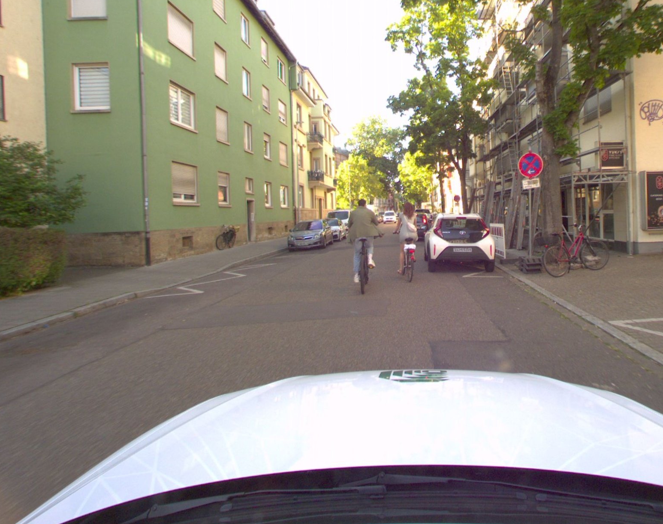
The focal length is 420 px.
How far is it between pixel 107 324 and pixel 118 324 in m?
0.31

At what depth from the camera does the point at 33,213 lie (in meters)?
10.5

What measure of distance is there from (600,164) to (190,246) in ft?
49.7

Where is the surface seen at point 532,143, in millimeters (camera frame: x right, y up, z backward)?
(8780, 5044, -16529)

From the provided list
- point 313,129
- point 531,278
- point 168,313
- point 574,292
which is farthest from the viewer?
point 313,129

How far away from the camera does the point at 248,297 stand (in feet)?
29.7

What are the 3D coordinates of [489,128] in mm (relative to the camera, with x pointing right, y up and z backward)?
(9602, 7993, -23381)

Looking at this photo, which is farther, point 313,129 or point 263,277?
point 313,129

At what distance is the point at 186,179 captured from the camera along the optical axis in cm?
1756

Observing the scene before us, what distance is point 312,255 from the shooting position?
17634 millimetres

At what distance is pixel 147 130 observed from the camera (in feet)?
48.7

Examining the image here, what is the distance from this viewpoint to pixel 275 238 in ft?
92.0

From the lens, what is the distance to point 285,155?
30.6 meters

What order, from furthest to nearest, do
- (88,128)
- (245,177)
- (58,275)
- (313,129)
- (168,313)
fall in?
(313,129) > (245,177) > (88,128) > (58,275) > (168,313)

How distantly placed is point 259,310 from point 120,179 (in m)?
9.71

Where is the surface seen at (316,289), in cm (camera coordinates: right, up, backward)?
(-25, -56, -920)

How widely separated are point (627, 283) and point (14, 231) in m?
12.3

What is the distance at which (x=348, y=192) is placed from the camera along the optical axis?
6861 cm

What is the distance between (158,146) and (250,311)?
1042cm

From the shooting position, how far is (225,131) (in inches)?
825

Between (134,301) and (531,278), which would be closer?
(531,278)

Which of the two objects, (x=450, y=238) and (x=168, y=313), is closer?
(x=168, y=313)

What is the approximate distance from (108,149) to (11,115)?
2479mm
